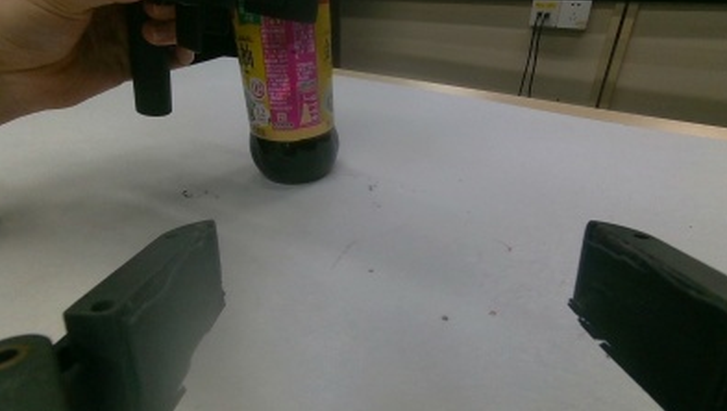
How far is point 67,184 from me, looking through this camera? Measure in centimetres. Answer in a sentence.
From the viewpoint of this photo, point 67,184 is 30.5 cm away.
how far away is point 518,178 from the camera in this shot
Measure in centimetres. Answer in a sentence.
Looking through the camera, point 518,178 is about 29.2 cm away.
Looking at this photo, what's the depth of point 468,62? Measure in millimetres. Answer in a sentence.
Point 468,62 lies at roughly 1517 mm from the camera.
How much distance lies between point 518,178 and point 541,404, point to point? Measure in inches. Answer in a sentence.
Measured in 3D, the distance from point 518,178 to point 541,404 is 7.0 in.
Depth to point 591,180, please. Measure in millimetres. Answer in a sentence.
The range from the camera to point 591,180 is 288 mm.
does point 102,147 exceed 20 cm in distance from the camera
Yes
